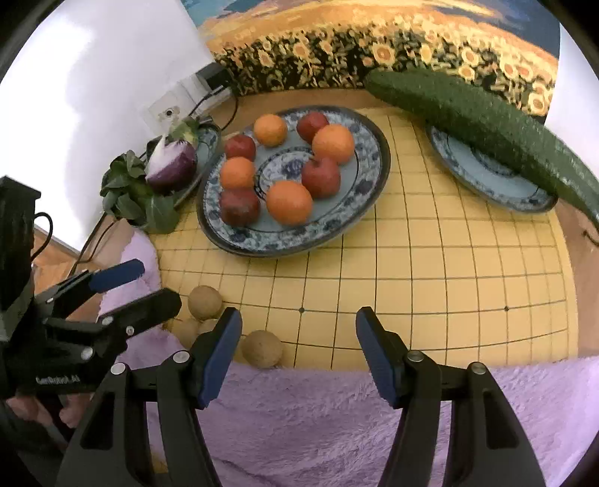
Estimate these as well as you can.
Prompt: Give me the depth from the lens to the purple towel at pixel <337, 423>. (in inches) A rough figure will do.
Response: 4 inches.

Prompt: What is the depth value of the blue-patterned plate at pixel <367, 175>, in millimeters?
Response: That's 167 millimeters.

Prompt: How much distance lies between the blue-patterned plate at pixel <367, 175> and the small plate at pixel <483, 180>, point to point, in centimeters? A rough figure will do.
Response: About 10 centimeters.

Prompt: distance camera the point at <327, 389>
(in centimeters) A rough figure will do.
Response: It's roughly 11 centimeters from the lens.

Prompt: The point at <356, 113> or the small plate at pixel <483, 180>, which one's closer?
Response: the small plate at pixel <483, 180>

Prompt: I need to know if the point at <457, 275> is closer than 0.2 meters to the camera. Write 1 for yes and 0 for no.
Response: 1

